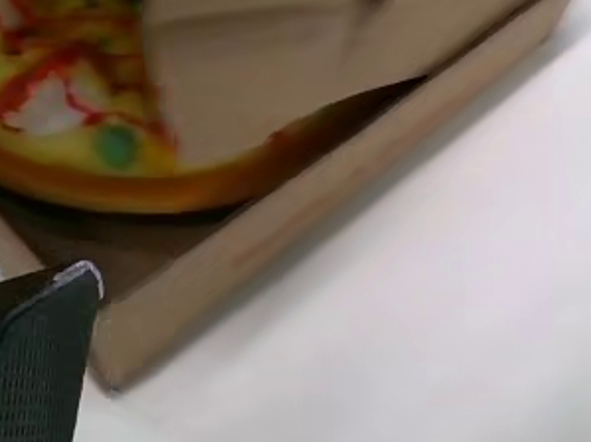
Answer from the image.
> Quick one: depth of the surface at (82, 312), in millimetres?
Looks like 97 mm.
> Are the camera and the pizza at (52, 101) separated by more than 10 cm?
Yes
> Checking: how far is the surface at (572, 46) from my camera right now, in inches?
About 10.8 in from the camera.
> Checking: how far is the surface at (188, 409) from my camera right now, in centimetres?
Estimated at 20.2 cm.
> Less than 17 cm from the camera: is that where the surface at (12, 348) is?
Yes
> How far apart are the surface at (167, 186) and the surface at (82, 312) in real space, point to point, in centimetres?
Somewhere around 10.9 cm.
